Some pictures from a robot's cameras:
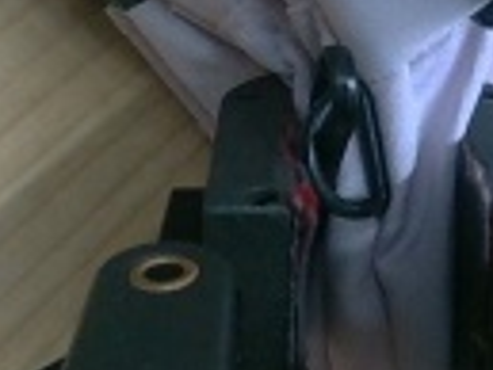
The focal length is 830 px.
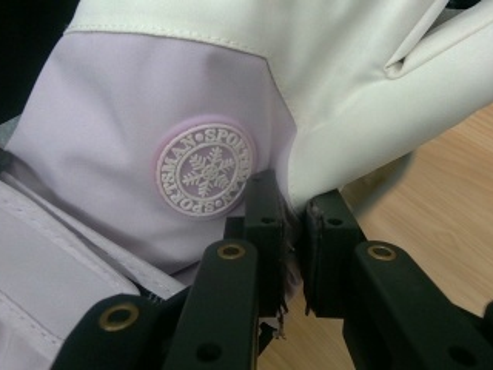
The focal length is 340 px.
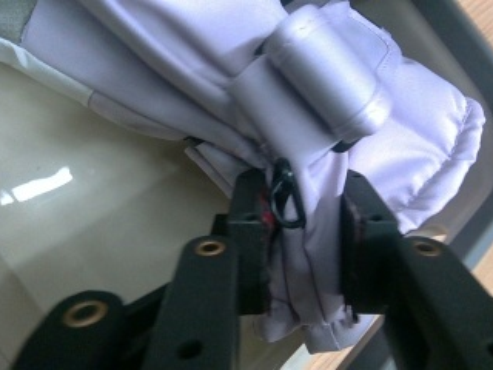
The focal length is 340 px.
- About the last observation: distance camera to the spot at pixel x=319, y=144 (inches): 3
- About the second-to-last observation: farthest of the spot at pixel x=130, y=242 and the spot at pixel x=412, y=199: spot at pixel x=412, y=199
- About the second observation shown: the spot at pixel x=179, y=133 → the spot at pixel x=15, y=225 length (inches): 2
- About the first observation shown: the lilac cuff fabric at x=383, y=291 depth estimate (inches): 3
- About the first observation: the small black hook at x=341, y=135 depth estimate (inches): 3
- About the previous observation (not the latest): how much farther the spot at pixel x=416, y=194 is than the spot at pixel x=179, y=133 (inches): 8
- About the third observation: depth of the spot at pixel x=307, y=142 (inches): 3
